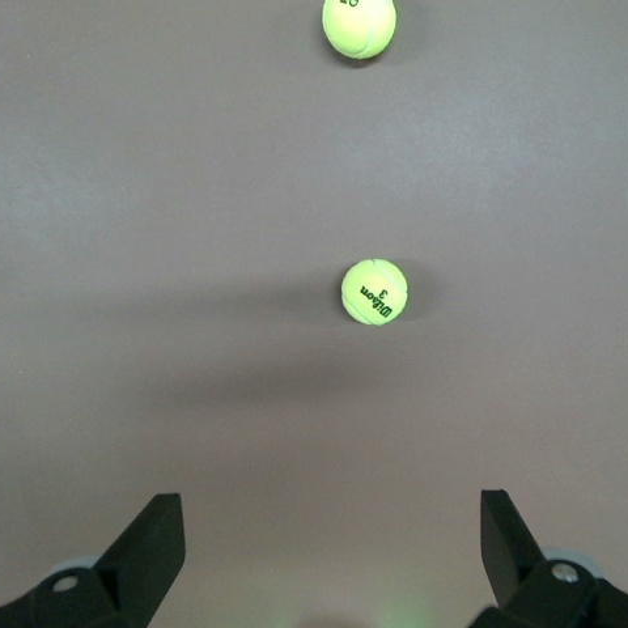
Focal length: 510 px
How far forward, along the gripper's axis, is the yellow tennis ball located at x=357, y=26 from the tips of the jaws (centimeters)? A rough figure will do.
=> 32 centimeters
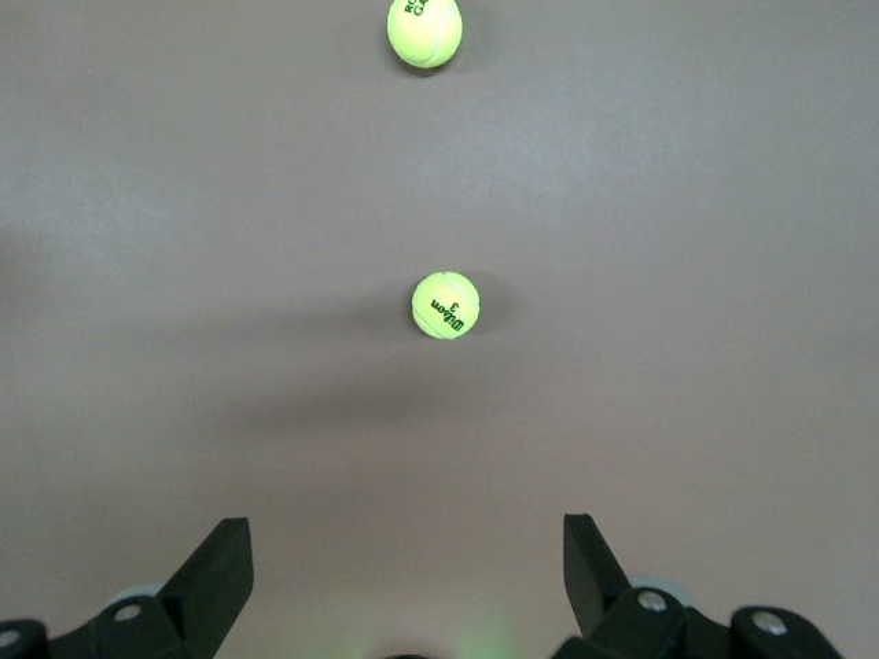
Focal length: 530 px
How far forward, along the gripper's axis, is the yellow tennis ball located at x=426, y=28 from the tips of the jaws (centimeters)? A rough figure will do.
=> 34 centimeters
